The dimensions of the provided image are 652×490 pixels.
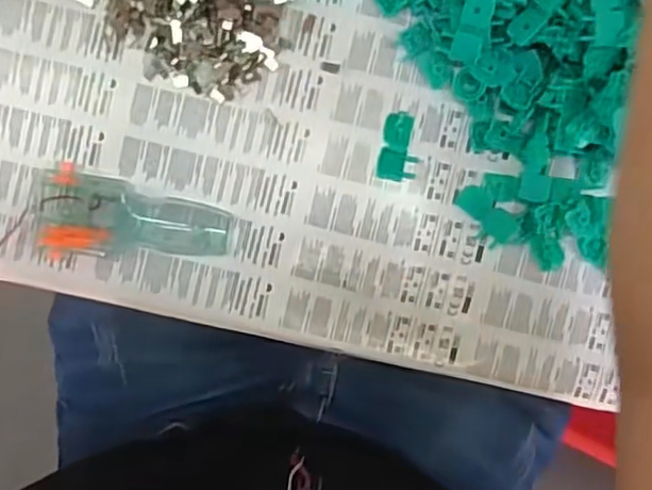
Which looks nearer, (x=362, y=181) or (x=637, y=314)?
(x=637, y=314)

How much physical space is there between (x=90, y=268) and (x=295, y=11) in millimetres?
217

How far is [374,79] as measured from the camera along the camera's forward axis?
44.3 centimetres

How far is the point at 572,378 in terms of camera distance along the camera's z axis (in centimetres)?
45.4

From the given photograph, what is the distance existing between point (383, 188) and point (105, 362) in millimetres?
269

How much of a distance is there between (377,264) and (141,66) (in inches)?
7.90

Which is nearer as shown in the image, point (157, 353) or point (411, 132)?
point (411, 132)

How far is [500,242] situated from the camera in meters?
0.448

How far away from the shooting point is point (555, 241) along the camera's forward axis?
1.453ft

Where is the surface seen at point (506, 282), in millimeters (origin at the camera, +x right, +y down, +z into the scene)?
(121, 25, 454)

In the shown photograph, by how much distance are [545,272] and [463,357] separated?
0.257 ft

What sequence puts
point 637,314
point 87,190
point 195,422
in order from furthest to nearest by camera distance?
1. point 195,422
2. point 87,190
3. point 637,314

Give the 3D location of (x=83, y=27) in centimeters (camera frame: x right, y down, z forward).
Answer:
(-15.7, -14.1, 44.0)

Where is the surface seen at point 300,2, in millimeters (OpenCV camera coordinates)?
(-17, -157, 440)

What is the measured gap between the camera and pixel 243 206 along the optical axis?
1.475ft

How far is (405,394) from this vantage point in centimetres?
54.1

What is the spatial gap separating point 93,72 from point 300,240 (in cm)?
17.3

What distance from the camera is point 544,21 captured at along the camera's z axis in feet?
1.317

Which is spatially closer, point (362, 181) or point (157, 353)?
point (362, 181)

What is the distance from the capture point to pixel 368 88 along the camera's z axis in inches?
17.49

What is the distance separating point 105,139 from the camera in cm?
44.6

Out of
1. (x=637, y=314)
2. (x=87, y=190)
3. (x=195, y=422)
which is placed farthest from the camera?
(x=195, y=422)

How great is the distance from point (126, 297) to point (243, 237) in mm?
88
